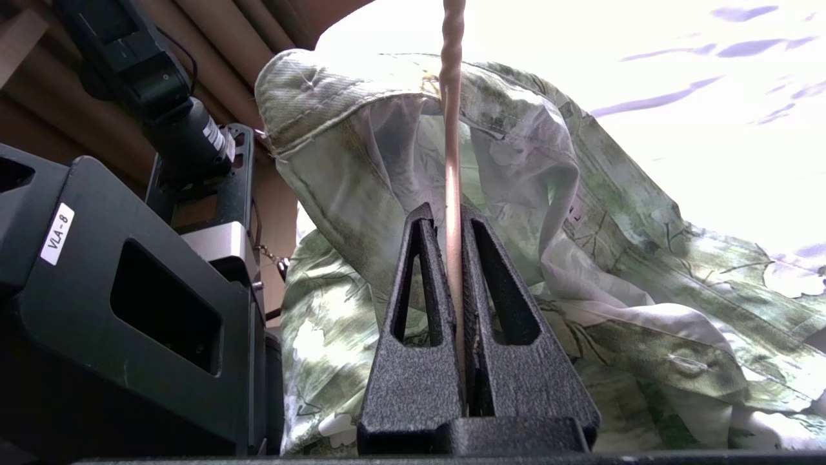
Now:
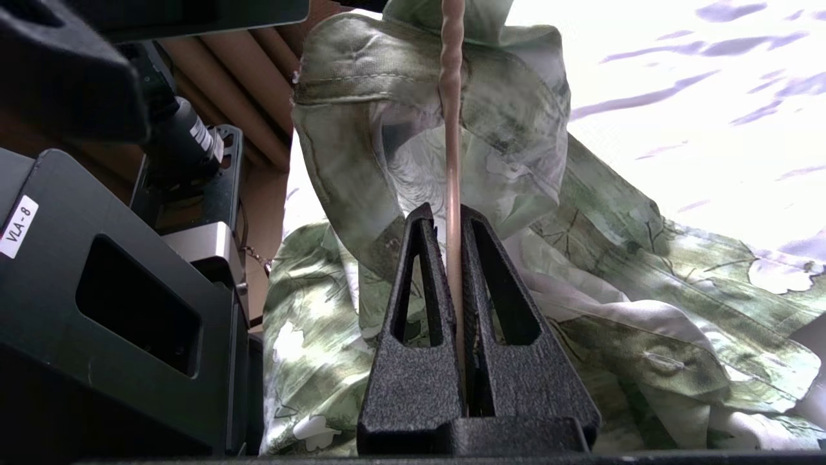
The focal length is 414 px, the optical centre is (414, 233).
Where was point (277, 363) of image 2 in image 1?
[298, 362]
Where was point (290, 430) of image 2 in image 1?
[315, 427]
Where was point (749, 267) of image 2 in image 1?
[764, 270]
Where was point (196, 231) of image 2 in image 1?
[212, 231]
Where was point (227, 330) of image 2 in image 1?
[246, 329]
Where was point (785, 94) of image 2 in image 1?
[800, 97]
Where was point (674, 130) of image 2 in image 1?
[688, 132]
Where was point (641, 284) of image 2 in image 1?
[659, 285]
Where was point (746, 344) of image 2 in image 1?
[761, 346]
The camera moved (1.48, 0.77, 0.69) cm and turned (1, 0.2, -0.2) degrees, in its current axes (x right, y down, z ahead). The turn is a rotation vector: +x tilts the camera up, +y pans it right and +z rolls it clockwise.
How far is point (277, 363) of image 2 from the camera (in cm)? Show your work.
In image 1: (298, 362)
Lens distortion: small
With the camera's turn undone = (298, 362) rotated by (-1, -0.2, 0.2) degrees = (295, 370)
Disparity in x = 295 - 277 = 18 px
Pixels from centre = 295 - 414 = -119 px
Depth = (focal length · move right - pixels from centre · move ahead) / disparity = (414 · 1.48 - (-119) · 0.69) / 18 = (612.72 - (-82.11)) / 18 = 694.83 / 18 = 38.6 cm
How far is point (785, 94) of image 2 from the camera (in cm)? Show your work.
In image 1: (800, 97)
Lens distortion: small
With the camera's turn undone = (800, 97) rotated by (-1, -0.2, 0.2) degrees = (796, 107)
Disparity in y = 107 - 94 = 13 px
Pixels from centre = 107 - 233 = -126 px
Depth = (focal length · move down - pixels from centre · move ahead) / disparity = (414 · 0.77 - (-126) · 0.69) / 13 = (318.78 - (-86.94)) / 13 = 405.72 / 13 = 31.2 cm
